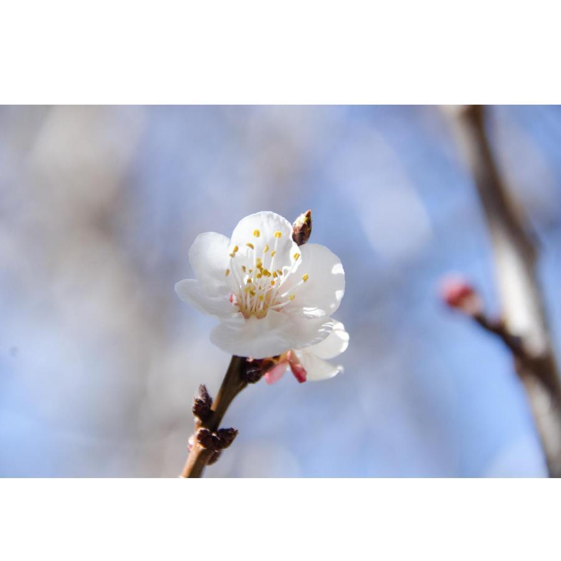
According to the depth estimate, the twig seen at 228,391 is 12 cm from the camera.
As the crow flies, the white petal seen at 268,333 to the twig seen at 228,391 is 1 cm.
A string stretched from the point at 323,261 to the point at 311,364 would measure 2 cm.
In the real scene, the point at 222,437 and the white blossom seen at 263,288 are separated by 3 cm, point to point.
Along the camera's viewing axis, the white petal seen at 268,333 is 13 cm out.
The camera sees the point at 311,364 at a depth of 14 cm.
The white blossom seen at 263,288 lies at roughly 14 cm from the camera.
